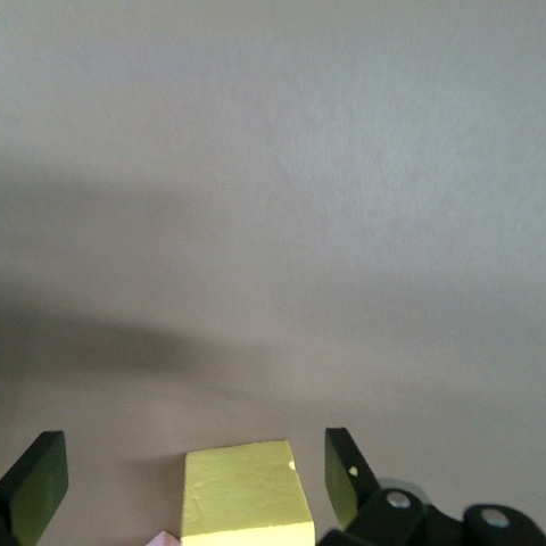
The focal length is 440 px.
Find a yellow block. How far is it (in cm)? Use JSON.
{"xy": [243, 494], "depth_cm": 21.3}
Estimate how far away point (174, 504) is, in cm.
25.7
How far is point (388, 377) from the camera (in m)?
0.25
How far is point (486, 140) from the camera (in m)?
0.22
